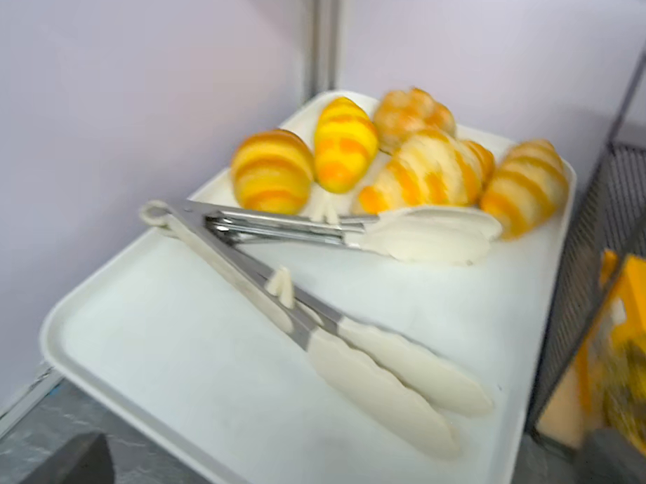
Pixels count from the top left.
Question: Which is closest to the camera between the spot at (631, 302) and the spot at (67, 90)? Answer in a sentence.
Answer: That would be the spot at (631, 302).

Question: What is the depth value of the tray @ (235, 398)? Tell me briefly.
Answer: Roughly 27.2 cm from the viewpoint.

Question: What is the depth value of the spot at (53, 128)? Tell me briefly.
Answer: Around 27.3 cm.

Question: In this picture, how far from the camera is the spot at (177, 371)? Tell me briefly.
Answer: Estimated at 28.2 cm.

Question: The spot at (99, 254) closer than 60 cm to the lens? (yes/no)
Answer: Yes

